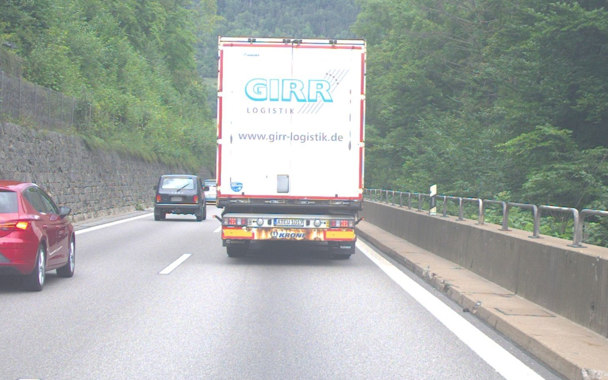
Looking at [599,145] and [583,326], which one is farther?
[599,145]

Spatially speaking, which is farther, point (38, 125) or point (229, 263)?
point (38, 125)

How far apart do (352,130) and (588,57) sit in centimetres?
2642

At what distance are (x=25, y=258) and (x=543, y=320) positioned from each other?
6.35 m

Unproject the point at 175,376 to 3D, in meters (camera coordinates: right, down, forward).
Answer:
(-0.99, 1.42, 11.00)

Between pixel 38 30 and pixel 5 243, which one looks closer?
pixel 5 243

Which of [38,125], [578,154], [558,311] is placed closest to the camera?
[558,311]

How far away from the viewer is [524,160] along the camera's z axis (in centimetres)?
5684

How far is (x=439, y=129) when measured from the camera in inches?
2981

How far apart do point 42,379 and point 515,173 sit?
46963 millimetres

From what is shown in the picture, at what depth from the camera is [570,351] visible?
38.8ft

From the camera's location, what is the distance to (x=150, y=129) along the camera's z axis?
7341cm

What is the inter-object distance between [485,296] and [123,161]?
41005 mm

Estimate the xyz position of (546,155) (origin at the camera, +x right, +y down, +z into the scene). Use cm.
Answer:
(840, -119, 4978)

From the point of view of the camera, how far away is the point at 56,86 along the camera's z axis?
51513 mm

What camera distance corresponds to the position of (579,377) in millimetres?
10899

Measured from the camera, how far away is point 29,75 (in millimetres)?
46613

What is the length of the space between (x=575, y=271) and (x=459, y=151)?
5159 centimetres

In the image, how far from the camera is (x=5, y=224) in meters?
17.1

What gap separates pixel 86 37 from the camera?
6064 cm

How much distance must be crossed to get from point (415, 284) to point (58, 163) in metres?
22.4

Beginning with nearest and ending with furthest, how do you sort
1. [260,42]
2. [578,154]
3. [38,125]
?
1. [260,42]
2. [38,125]
3. [578,154]

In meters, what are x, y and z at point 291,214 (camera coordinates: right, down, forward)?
(-0.25, 0.46, 27.80)
